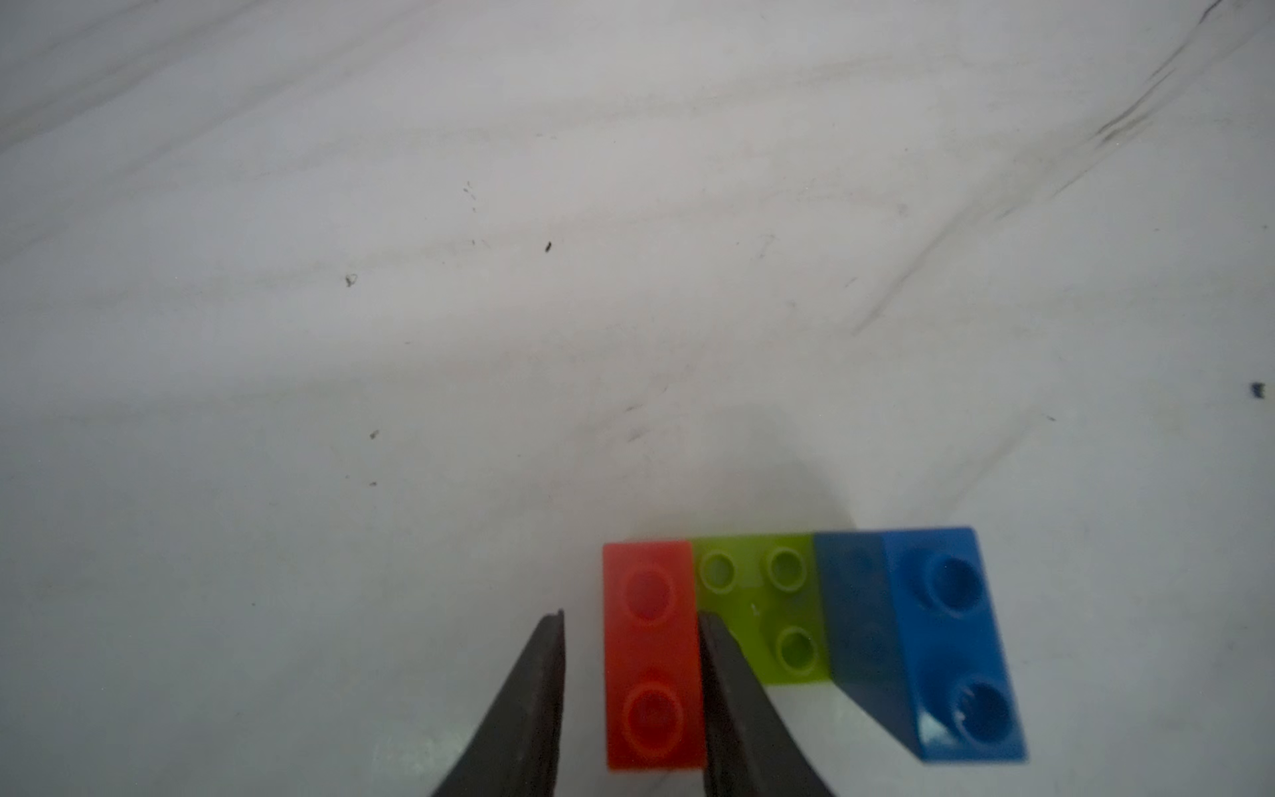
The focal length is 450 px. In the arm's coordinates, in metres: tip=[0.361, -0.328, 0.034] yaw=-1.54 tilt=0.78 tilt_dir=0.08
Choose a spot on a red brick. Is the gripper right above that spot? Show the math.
Red brick: at (648, 656)
Where the gripper would land: (632, 641)
Gap right in the image ≈ 0.003 m
Gap up in the image ≈ 0.003 m
Image right, in the arm's axes = (cos(yaw), sin(yaw)) = (cos(-1.54), sin(-1.54)) = (0.031, -1.000)
Image up, in the arm's axes = (-sin(yaw), cos(yaw)) = (1.000, 0.031)
Move = gap right · image right + gap up · image up = 0.003 · (0.031, -1.000) + 0.003 · (1.000, 0.031) = (0.003, -0.003) m
Target = tip + move = (0.361, -0.328) + (0.003, -0.003) = (0.364, -0.331) m
Distance to move = √(0.003² + (-0.003)²) = 0.004 m
Lined up (within 0.02 m)? 0.004 < 0.02, so yes
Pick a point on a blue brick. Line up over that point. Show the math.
Blue brick: at (945, 641)
Where the gripper would land: (632, 641)
Gap right in the image ≈ 0.049 m
Gap up in the image ≈ 0.004 m
Image right, in the arm's axes = (cos(yaw), sin(yaw)) = (cos(-1.54), sin(-1.54)) = (0.031, -1.000)
Image up, in the arm's axes = (-sin(yaw), cos(yaw)) = (1.000, 0.031)
Move = gap right · image right + gap up · image up = 0.049 · (0.031, -1.000) + 0.004 · (1.000, 0.031) = (0.006, -0.049) m
Target = tip + move = (0.361, -0.328) + (0.006, -0.049) = (0.367, -0.377) m
Distance to move = √(0.006² + (-0.049)²) = 0.049 m
Lined up already (within 0.02 m)? 0.049 ≥ 0.02, so no
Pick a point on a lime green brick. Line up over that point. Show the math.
Lime green brick: at (759, 606)
Where the gripper would land: (632, 641)
Gap right in the image ≈ 0.028 m
Gap up in the image ≈ 0.005 m
Image right, in the arm's axes = (cos(yaw), sin(yaw)) = (cos(-1.54), sin(-1.54)) = (0.031, -1.000)
Image up, in the arm's axes = (-sin(yaw), cos(yaw)) = (1.000, 0.031)
Move = gap right · image right + gap up · image up = 0.028 · (0.031, -1.000) + 0.005 · (1.000, 0.031) = (0.006, -0.028) m
Target = tip + move = (0.361, -0.328) + (0.006, -0.028) = (0.367, -0.356) m
Distance to move = √(0.006² + (-0.028)²) = 0.029 m
Lined up already (within 0.02 m)? 0.029 ≥ 0.02, so no
